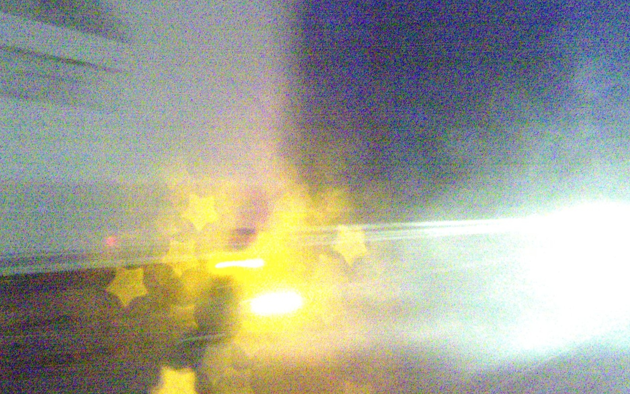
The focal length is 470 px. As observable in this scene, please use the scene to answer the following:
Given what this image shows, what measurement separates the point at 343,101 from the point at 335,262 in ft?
23.9

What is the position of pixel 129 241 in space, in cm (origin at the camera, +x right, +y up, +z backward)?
(-124, -28, -306)

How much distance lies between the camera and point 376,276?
9.36 meters

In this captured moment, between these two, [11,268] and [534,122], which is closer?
[11,268]

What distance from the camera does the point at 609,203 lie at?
216 ft

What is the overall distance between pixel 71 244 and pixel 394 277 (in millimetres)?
7299

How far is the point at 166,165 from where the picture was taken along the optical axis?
10.9 feet

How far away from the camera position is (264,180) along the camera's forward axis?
16833mm

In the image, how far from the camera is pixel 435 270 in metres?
10.4

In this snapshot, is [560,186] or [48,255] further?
[560,186]

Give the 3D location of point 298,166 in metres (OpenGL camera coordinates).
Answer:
(-1.53, 2.55, -40.74)

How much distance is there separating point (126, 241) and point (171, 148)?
0.74 meters

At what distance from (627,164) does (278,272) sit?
8248cm

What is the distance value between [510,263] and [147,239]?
10519 mm

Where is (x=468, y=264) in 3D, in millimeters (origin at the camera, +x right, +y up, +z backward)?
(3676, -1562, -11487)

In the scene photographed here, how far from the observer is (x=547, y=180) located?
171 ft

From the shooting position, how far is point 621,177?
77516mm

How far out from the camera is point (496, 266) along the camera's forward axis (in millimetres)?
11110

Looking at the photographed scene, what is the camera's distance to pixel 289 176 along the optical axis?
1618 inches

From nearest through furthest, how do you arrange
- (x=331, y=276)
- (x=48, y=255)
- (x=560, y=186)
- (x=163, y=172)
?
(x=48, y=255) → (x=163, y=172) → (x=331, y=276) → (x=560, y=186)

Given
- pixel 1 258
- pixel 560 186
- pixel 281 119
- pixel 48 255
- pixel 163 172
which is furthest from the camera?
pixel 560 186

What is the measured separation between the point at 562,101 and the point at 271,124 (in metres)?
44.5

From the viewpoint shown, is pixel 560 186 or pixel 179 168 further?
pixel 560 186
